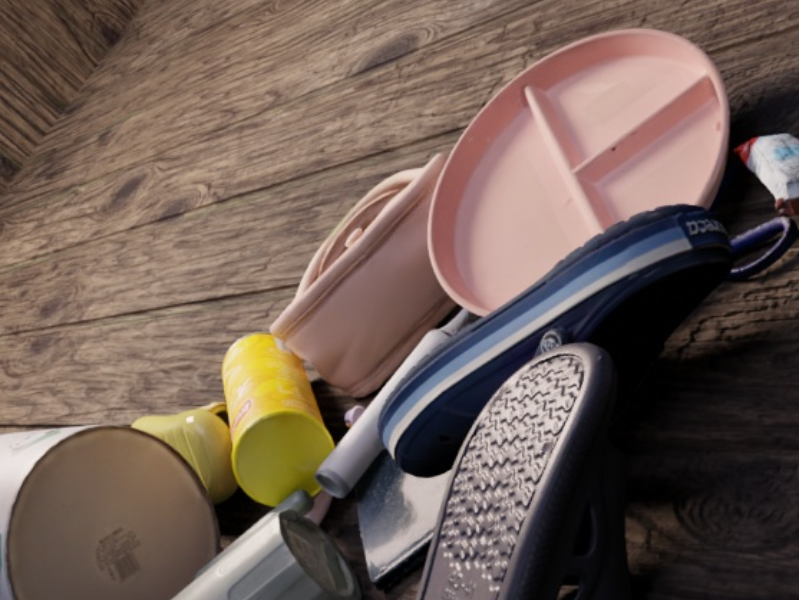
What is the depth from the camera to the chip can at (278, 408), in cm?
100.2
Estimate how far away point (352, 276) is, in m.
1.036
